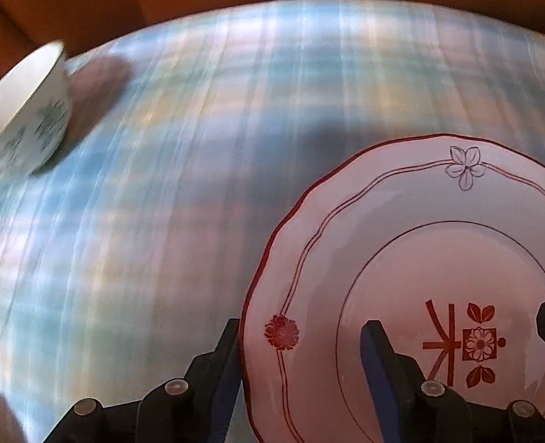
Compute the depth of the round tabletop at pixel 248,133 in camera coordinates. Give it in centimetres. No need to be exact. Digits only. 19
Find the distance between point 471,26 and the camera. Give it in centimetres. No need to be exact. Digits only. 20
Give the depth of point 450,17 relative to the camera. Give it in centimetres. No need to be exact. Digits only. 20
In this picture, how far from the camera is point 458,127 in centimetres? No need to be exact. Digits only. 17
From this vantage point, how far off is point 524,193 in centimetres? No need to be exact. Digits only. 11
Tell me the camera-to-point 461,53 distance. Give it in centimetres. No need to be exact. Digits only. 20
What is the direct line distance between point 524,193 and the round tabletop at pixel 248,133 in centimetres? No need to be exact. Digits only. 15
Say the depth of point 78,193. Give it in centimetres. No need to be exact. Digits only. 20
